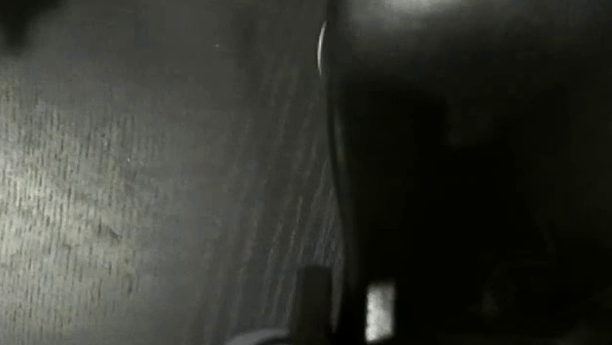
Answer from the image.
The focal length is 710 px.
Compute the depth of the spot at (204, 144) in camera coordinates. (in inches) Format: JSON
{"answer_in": 17.5}

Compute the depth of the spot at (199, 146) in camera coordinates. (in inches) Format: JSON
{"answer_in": 17.5}

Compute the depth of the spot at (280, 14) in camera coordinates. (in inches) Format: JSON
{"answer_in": 16.6}

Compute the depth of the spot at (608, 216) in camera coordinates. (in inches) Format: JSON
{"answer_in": 5.4}

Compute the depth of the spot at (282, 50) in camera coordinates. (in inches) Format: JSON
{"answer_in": 16.8}

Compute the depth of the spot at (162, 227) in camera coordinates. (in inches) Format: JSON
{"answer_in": 18.1}

